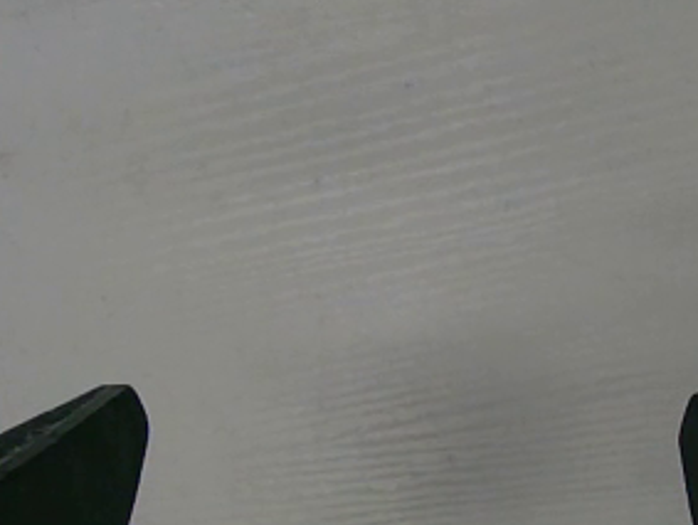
Distance of the point at (696, 227) from the lens? ~21.4 cm
Camera distance of the point at (277, 136)? ~22.8 cm
Along the viewing direction, how far away is the point at (324, 173)? ~22.7 cm
depth of the point at (299, 422) ~24.3 cm
What depth would a depth sensor at the camera report for the point at (442, 97)? ~21.9 cm
